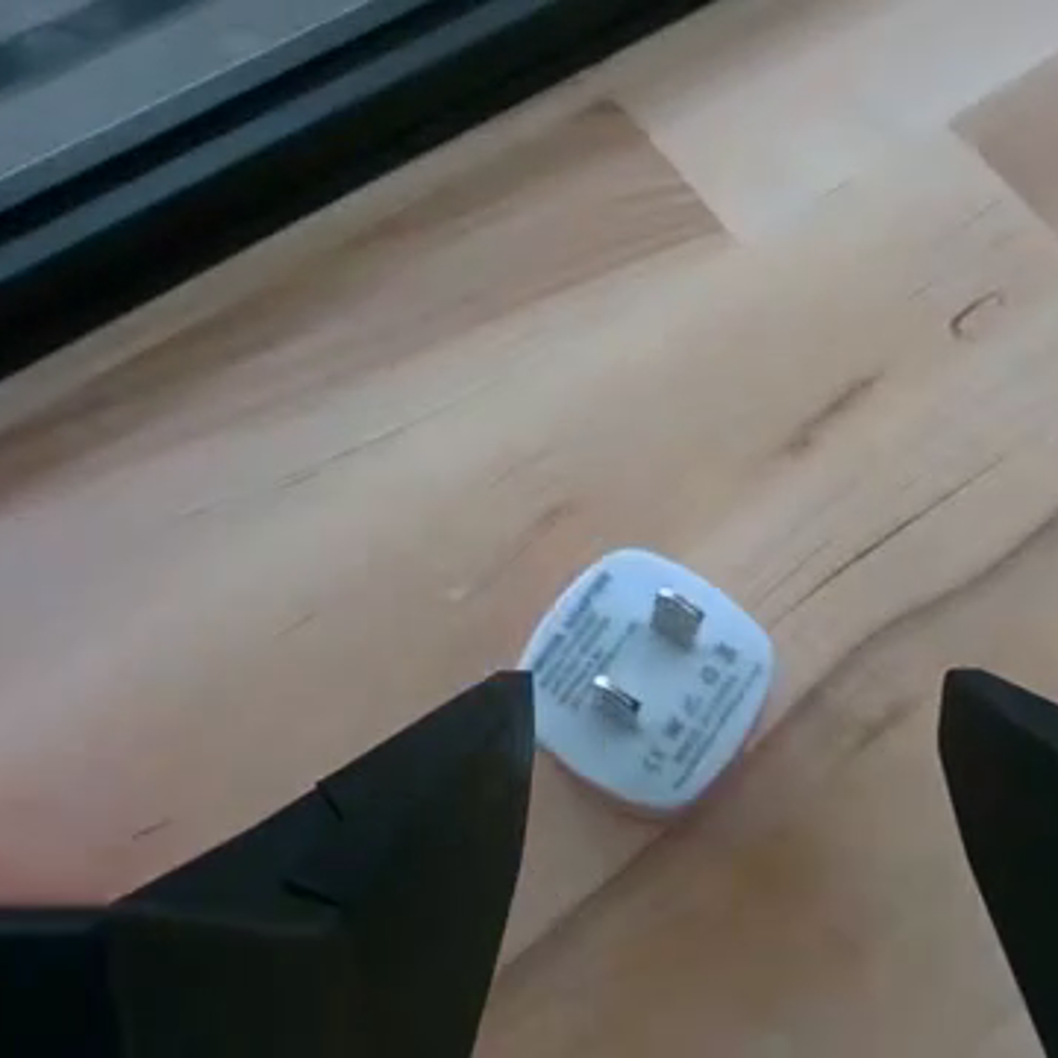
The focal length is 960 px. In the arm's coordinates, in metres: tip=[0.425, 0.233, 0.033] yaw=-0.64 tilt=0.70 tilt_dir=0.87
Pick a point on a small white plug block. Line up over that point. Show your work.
Small white plug block: at (648, 683)
Where the gripper would land: (734, 718)
Offset right in the picture ≈ -0.011 m
Offset up in the picture ≈ 0.004 m
Picture right, in the arm's axes = (cos(yaw), sin(yaw)) = (cos(-0.64), sin(-0.64)) = (0.802, -0.597)
Picture up, in the arm's axes = (-sin(yaw), cos(yaw)) = (0.597, 0.802)
Move = offset right × picture right + offset up × picture up = -0.011 × (0.802, -0.597) + 0.004 × (0.597, 0.802) = (-0.006, 0.010) m
Goal = tip + move = (0.425, 0.233) + (-0.006, 0.010) = (0.419, 0.243) m
Distance to move = √((-0.006)² + 0.010²) = 0.012 m
Lined up already (within 0.02 m)? 0.012 < 0.02, so yes
